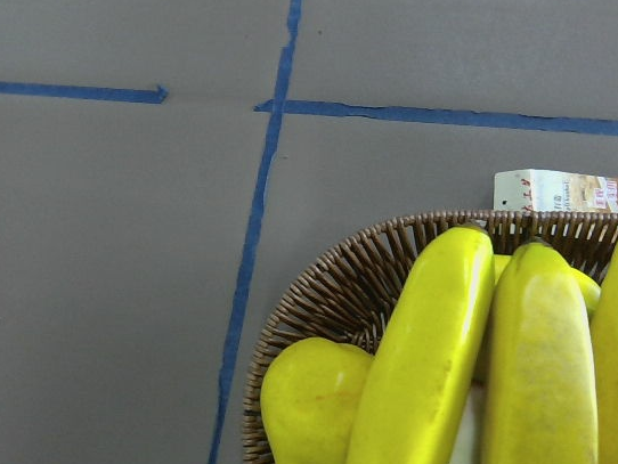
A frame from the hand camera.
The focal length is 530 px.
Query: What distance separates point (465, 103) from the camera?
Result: 13.8 in
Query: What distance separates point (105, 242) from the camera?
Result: 14.9 in
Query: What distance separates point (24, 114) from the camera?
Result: 16.3 in
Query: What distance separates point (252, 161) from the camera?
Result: 14.6 in
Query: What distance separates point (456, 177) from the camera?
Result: 13.5 in
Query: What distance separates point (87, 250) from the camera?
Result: 15.0 in
